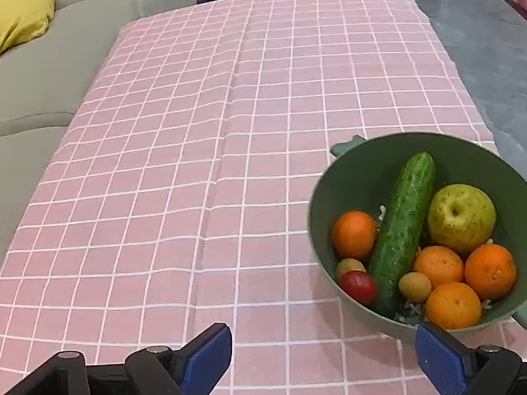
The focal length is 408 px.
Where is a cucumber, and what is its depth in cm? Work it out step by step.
Position in the image: (402, 224)
Opposite edges: (379, 225), (420, 239)
Size in the image = √((420 - 379)² + (239 - 225)²) = 43 px
Actual size ≈ 3.7 cm
Distance = focal length · actual size / size in the image = 408 · 3.7 / 43 = 35.1 cm
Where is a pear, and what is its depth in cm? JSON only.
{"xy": [462, 218], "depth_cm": 32.1}
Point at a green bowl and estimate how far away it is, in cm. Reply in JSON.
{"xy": [523, 202], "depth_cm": 32.3}
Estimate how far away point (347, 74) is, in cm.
56.3
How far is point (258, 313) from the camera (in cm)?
34.8
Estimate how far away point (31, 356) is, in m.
0.325
